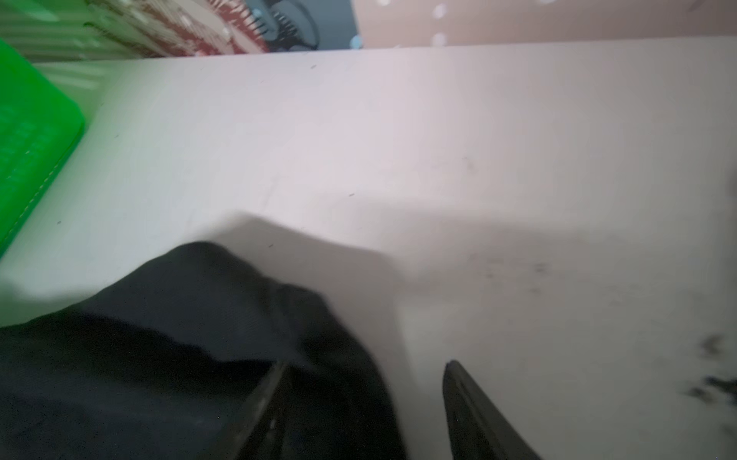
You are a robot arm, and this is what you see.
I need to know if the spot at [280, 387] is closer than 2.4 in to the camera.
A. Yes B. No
B
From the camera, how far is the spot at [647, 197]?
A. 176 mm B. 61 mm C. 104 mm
C
